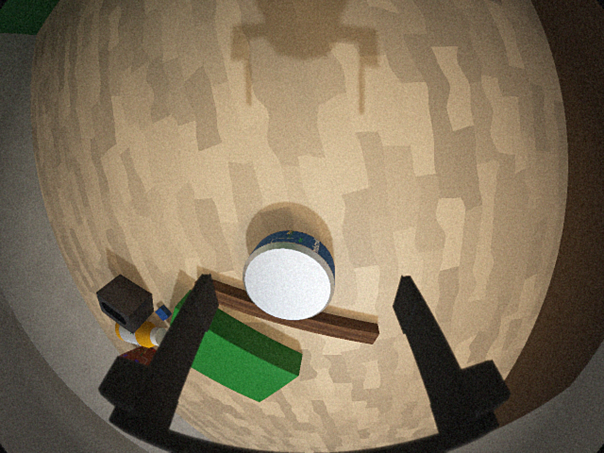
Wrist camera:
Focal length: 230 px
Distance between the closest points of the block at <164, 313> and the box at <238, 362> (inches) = 0.6
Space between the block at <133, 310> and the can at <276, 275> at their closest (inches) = 7.2
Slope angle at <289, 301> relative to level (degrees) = 0
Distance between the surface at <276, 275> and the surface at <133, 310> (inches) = 8.8
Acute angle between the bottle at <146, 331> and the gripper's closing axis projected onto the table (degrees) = 11
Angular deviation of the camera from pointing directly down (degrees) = 22
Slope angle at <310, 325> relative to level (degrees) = 1
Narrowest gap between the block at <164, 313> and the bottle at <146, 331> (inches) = 0.6
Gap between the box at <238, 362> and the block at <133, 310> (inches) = 1.8
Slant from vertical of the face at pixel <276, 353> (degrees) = 0
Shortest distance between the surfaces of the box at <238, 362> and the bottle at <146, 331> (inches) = 0.3
